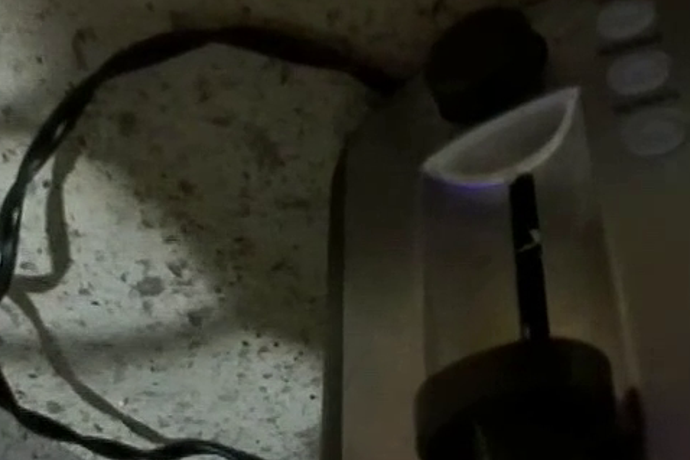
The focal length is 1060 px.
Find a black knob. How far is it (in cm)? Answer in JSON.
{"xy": [482, 74], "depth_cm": 24.5}
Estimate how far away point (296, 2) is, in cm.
28.4
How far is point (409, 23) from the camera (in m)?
0.287
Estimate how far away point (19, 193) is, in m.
0.304
